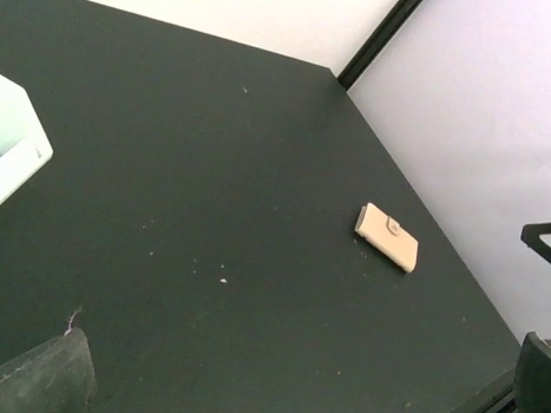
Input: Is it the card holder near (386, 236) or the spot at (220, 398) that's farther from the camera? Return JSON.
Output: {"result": "card holder near (386, 236)"}
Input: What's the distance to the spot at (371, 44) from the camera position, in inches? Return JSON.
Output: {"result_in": 39.3}
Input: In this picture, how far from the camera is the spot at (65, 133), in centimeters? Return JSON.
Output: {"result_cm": 50.0}
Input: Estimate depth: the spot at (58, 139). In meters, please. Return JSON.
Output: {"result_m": 0.490}
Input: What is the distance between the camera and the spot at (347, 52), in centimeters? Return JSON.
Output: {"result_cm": 102.4}
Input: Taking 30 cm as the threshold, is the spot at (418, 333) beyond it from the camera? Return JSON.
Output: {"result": true}
